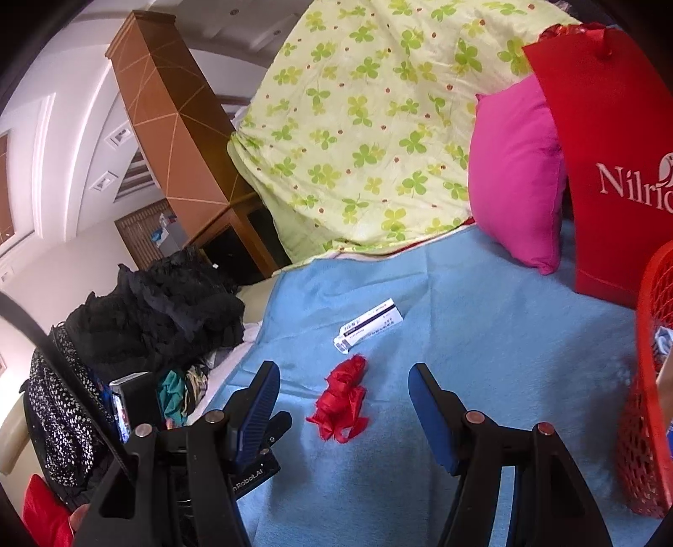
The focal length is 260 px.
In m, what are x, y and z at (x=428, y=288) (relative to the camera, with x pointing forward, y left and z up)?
(0.492, -0.173, 0.017)

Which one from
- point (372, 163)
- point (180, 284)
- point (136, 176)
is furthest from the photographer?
point (136, 176)

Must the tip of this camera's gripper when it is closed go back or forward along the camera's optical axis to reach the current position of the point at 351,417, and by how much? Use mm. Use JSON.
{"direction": "forward", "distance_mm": 183}

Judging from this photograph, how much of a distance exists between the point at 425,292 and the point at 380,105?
79.2cm

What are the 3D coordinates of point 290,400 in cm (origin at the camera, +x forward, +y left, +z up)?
(42.7, 9.0, -18.3)

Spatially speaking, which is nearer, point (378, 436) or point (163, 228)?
point (378, 436)

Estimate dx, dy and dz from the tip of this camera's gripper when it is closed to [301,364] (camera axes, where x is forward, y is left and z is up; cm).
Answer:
(38.0, 8.1, -10.0)

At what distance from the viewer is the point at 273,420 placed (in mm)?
207

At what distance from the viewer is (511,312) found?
316 millimetres

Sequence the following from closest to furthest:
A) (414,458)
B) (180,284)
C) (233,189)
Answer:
(414,458) → (180,284) → (233,189)

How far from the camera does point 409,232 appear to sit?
0.83 meters

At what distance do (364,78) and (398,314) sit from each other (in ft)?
3.10

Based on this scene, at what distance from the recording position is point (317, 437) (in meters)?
0.32

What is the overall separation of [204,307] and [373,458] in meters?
0.69

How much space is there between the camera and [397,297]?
0.53 meters

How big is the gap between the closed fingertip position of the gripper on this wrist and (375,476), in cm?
18.9

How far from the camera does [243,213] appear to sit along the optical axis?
41.91 inches

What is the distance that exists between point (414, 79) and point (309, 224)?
30.56 inches

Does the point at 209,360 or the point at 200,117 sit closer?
the point at 209,360

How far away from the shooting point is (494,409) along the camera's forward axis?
0.22 metres

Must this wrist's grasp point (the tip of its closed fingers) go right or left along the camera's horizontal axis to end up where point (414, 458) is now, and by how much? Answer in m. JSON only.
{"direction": "right", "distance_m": 0.076}

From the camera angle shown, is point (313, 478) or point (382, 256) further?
point (382, 256)

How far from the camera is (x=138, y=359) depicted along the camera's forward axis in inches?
22.85

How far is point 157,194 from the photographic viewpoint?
3821 millimetres

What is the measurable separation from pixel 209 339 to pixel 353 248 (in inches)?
21.95

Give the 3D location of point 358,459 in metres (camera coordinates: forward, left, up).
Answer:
(0.260, -0.020, -0.190)

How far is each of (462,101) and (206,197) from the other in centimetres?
110.0
